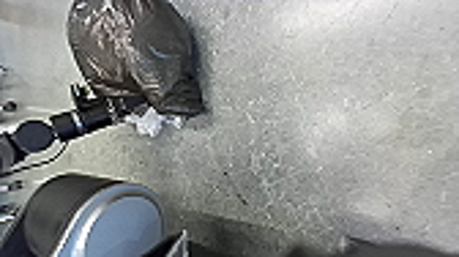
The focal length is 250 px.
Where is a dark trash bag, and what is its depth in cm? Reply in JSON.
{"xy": [132, 42], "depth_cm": 45.5}
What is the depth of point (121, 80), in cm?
50.3
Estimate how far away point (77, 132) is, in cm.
53.3
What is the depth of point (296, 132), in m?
0.432
